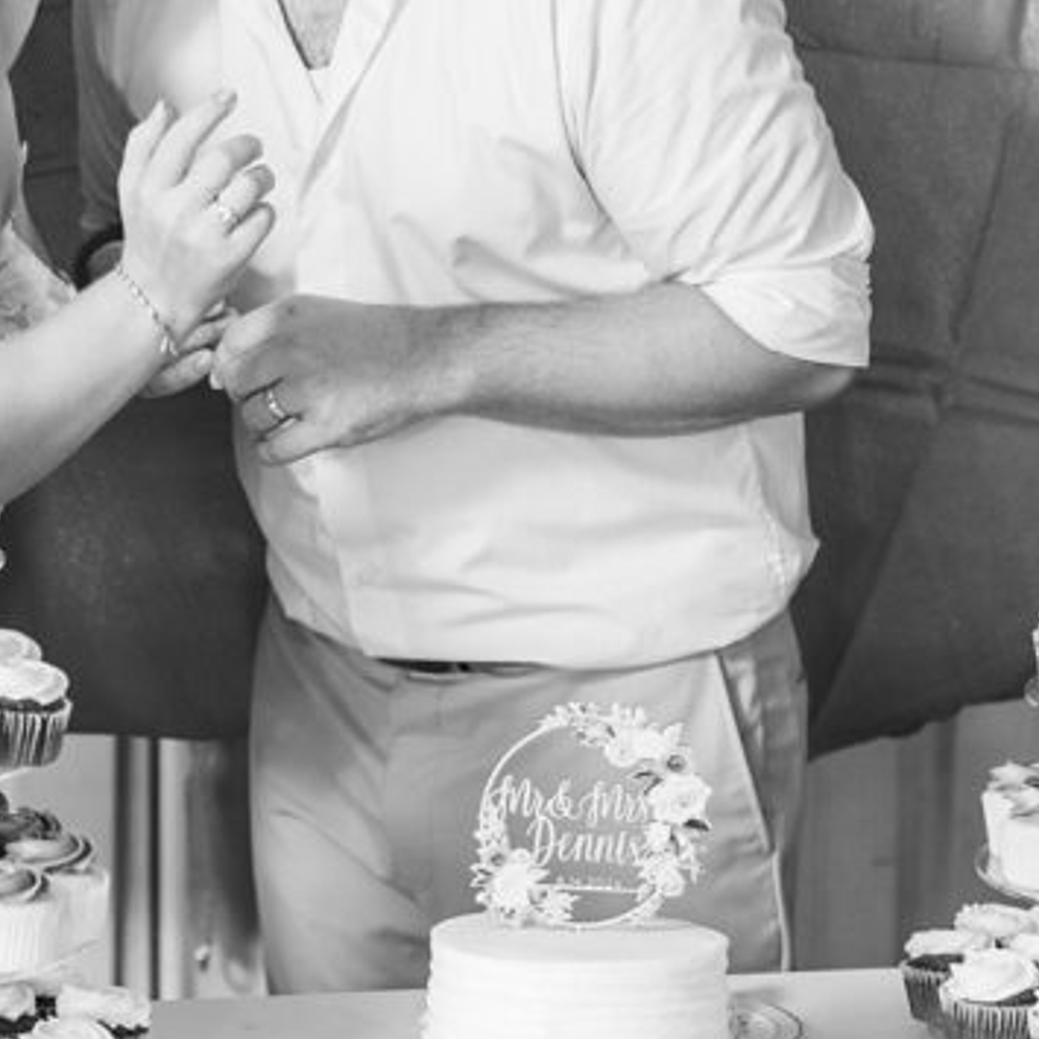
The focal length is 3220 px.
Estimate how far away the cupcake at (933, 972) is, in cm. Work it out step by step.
Opposite edges: (953, 928), (914, 1020)
Real size: about 6.4 cm
Apparent size = sqrt((953 - 914)^2 + (1020 - 928)^2) = 100 px
Depth = focal length * real size / apparent size = 3220 * 6.4 / 100 = 206.1 cm
